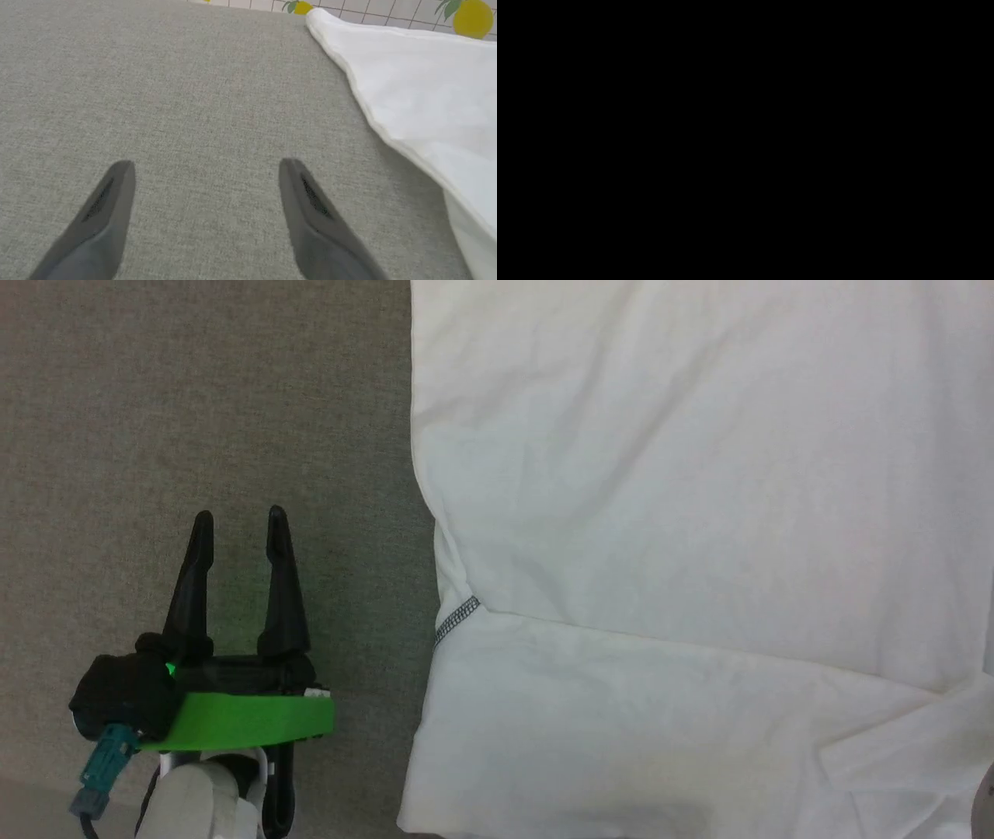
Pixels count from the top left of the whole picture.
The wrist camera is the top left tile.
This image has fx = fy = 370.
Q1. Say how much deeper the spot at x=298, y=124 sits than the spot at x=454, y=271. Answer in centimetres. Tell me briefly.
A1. by 5.8 cm

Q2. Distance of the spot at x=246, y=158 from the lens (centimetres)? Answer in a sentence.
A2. That's 19.5 cm.

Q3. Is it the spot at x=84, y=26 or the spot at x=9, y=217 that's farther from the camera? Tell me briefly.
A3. Farther: the spot at x=84, y=26

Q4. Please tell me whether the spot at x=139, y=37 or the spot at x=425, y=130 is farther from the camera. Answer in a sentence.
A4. The spot at x=139, y=37 is farther.

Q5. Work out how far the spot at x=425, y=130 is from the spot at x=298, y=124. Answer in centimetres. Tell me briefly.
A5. 6.9 cm or so.

